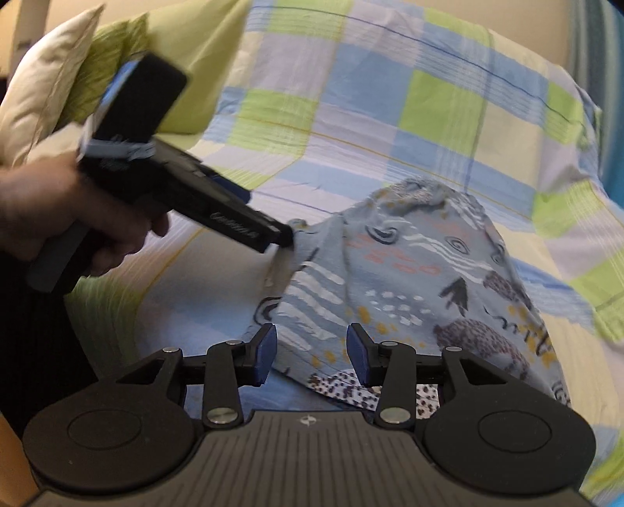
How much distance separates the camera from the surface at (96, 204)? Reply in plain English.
The surface at (96, 204) sits about 14.1 cm away.
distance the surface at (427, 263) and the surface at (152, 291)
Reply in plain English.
Estimated: 25.6 cm.
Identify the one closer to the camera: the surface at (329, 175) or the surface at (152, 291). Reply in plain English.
The surface at (152, 291), it seems.
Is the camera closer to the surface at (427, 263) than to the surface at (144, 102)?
No.
